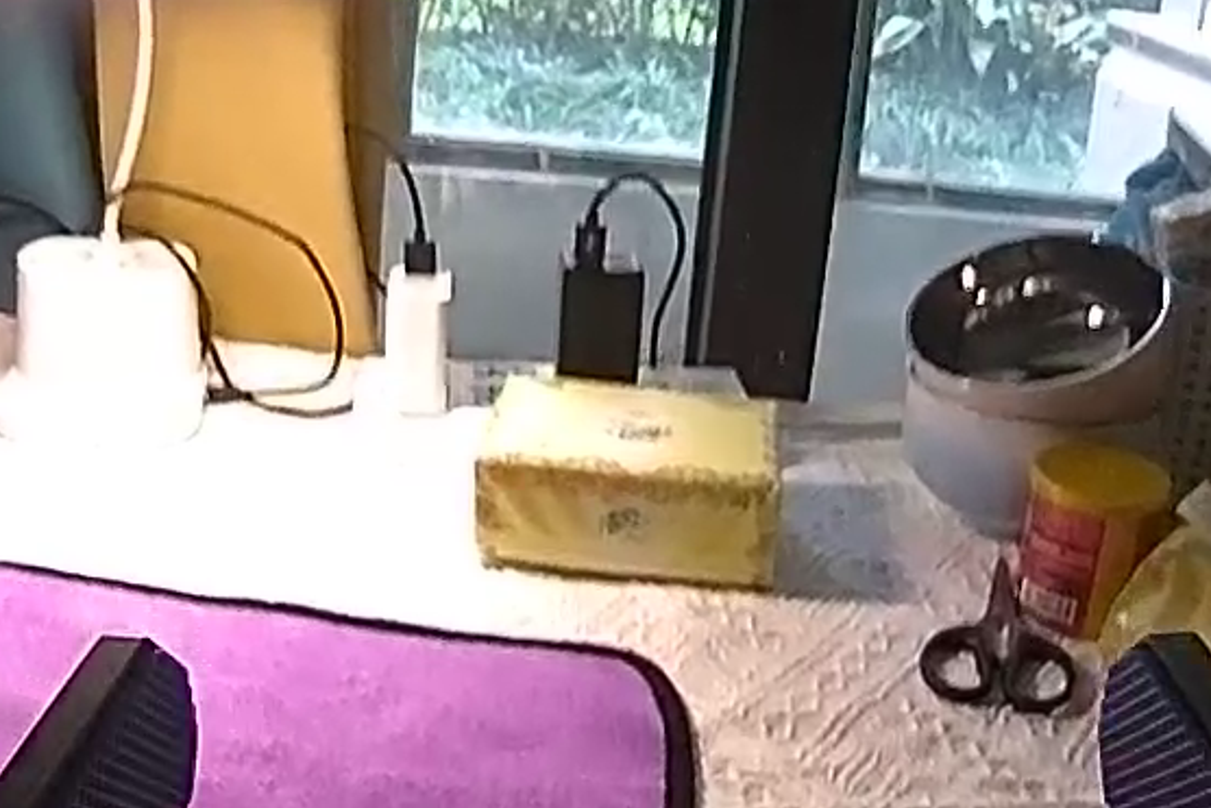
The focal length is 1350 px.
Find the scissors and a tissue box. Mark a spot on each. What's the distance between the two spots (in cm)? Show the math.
Scissors: at (996, 665), depth ≈ 47.3 cm
Tissue box: at (597, 480), depth ≈ 51.7 cm
Difference across the image ≈ 16.3 cm
Depth difference = 51.7 − 47.3 = 4.4 cm
Total distance = √(difference across the image² + depth difference²) = √(16.3² + 4.4²) = 16.9 cm
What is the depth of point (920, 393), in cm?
57.3
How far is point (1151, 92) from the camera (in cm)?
241.9
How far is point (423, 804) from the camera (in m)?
0.38
